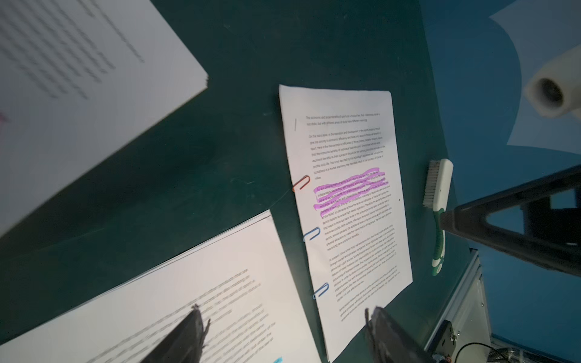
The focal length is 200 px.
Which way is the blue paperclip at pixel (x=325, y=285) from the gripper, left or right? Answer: Right, as far as I can tell.
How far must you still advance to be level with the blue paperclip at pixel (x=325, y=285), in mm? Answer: 112 millimeters along the approach axis.
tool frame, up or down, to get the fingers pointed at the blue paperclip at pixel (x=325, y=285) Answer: Move the gripper down.
